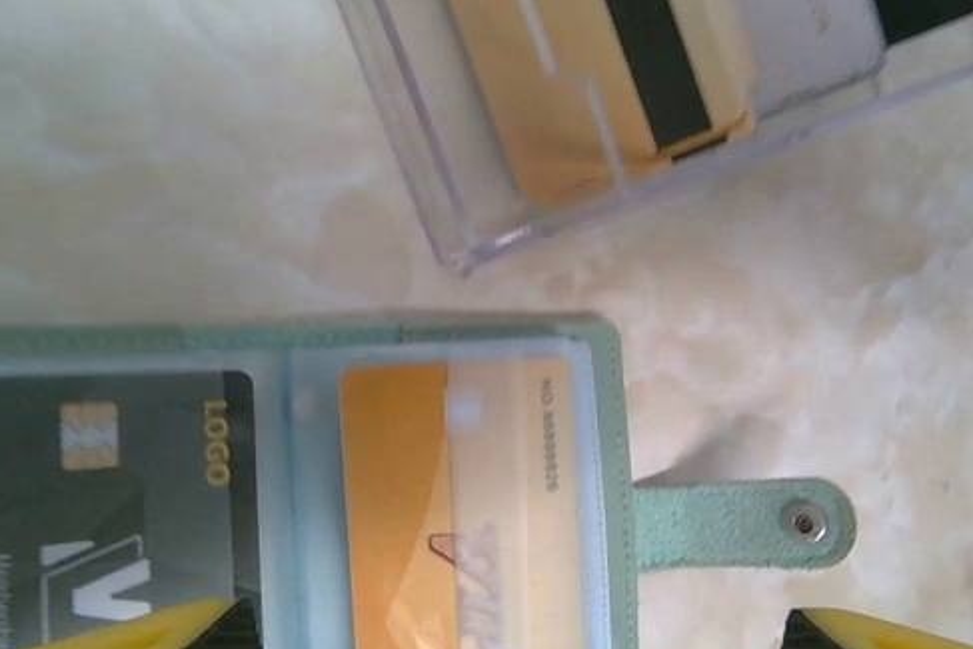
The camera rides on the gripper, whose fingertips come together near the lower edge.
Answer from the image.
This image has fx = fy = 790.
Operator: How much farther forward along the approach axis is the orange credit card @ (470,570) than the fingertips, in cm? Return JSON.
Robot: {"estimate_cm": 5.8}
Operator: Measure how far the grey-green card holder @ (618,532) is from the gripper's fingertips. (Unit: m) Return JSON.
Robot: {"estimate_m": 0.099}
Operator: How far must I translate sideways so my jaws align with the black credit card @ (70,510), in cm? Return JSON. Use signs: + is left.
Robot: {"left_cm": 7.5}
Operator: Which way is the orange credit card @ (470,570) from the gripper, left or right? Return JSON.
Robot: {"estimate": "left"}
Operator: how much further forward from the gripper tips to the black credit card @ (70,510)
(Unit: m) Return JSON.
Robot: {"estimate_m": 0.035}
